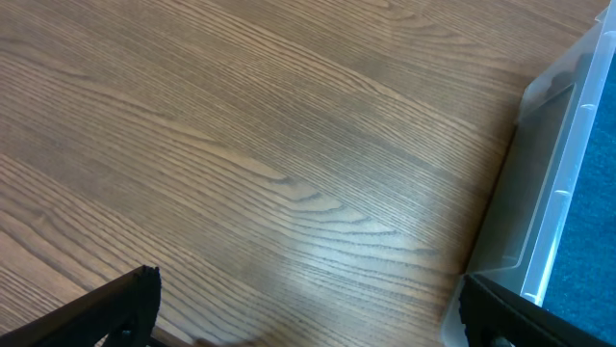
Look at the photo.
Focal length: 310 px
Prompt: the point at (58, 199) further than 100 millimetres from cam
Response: Yes.

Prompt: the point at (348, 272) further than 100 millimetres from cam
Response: Yes.

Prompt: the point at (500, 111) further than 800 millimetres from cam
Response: No.

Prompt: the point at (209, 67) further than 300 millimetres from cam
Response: Yes.

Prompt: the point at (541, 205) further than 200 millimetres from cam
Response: Yes.

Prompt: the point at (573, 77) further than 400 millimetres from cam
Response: No.

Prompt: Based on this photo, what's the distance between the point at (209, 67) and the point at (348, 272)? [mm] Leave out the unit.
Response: 290

